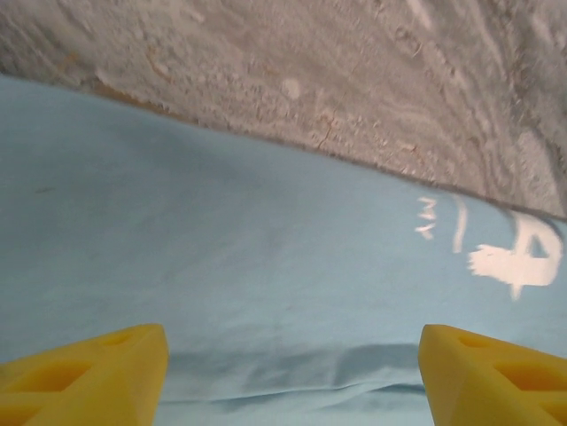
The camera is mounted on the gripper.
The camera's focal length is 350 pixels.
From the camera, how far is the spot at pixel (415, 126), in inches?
8.4 in.
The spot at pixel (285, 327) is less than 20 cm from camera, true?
Yes.
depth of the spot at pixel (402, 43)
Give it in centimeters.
21.0 cm.
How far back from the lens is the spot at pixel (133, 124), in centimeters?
13.4 cm.
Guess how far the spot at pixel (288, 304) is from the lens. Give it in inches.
6.5 in.
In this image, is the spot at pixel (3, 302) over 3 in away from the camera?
Yes.
